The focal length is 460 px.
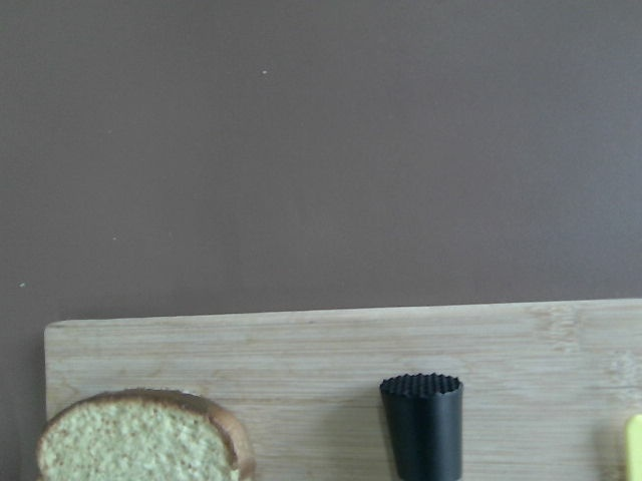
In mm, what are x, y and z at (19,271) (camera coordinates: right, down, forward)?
(-179, 19, 274)

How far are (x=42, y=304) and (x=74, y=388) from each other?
5.8 cm

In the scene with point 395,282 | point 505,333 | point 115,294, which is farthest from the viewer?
point 115,294

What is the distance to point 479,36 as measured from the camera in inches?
9.06

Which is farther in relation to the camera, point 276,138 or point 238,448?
point 276,138

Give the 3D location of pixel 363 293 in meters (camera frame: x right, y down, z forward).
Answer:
(0.021, 0.027, 0.233)

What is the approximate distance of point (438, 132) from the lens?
231mm

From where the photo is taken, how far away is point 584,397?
197 millimetres

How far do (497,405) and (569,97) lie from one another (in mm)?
147

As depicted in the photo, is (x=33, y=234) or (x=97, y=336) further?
(x=33, y=234)

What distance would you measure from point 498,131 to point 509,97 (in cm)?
1.7

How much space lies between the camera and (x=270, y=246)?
9.62 inches

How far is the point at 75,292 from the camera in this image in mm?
265

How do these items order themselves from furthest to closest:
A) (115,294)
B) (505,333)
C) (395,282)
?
(115,294) → (395,282) → (505,333)

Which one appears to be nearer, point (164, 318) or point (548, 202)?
point (548, 202)

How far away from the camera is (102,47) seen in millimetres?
272

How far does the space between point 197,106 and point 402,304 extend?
15.5 centimetres

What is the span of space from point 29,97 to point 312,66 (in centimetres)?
17.5

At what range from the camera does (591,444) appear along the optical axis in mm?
195

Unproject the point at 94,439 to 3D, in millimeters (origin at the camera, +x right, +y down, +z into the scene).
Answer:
(-107, 94, 217)

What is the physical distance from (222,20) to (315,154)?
0.095 m

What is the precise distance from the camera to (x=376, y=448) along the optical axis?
0.691 ft

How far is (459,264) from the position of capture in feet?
0.737
